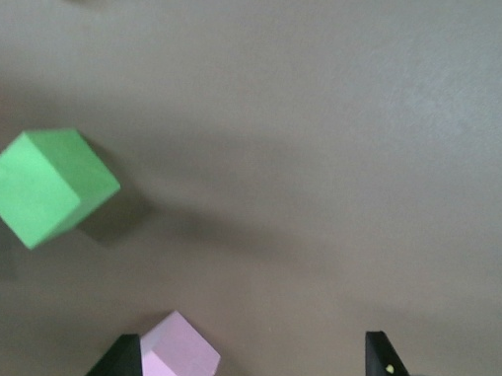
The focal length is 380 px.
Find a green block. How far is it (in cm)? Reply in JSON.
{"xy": [47, 182], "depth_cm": 26.2}
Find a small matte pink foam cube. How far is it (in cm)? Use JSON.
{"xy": [179, 360], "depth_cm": 29.8}
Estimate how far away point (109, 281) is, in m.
0.34
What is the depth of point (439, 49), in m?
0.28
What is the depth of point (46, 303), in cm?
34.8
